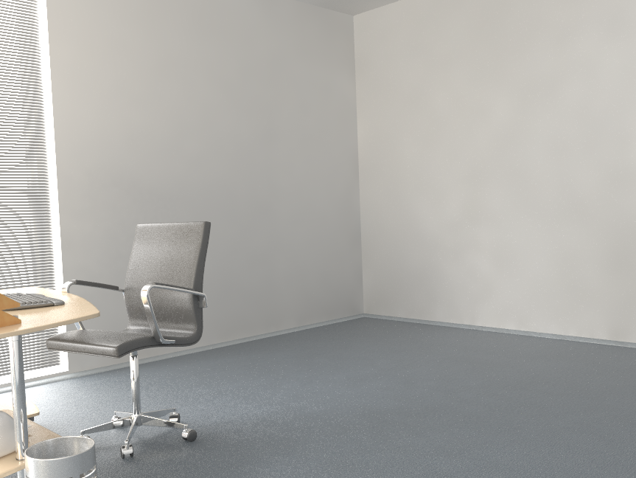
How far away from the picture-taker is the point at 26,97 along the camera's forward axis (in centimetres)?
430

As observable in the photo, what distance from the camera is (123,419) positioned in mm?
3118

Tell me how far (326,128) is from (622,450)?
13.5ft

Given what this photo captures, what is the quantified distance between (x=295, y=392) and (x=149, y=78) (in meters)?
2.60

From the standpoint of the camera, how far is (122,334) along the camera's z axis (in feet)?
9.70

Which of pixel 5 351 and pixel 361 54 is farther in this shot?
pixel 361 54

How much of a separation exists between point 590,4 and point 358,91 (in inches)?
90.1

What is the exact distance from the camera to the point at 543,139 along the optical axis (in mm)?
5212

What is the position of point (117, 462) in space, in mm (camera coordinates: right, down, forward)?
(-886, 988, 2845)

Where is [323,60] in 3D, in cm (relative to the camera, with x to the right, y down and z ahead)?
(5, -169, 621)

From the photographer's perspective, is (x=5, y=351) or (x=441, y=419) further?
(x=5, y=351)

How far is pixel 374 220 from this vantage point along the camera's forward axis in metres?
6.47

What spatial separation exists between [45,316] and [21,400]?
0.33 m

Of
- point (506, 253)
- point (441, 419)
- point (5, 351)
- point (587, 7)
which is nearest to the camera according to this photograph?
point (441, 419)

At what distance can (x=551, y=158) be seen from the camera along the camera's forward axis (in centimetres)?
518

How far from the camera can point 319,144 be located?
20.3ft

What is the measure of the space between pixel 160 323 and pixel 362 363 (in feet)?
5.76

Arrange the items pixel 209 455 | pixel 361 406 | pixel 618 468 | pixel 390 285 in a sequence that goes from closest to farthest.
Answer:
pixel 618 468 < pixel 209 455 < pixel 361 406 < pixel 390 285

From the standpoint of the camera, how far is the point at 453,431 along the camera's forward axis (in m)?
3.13

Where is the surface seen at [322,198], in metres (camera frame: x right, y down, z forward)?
(0.04, -0.39, 6.20)

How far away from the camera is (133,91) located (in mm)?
4788

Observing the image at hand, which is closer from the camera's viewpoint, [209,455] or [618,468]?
[618,468]

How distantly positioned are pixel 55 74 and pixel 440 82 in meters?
3.22
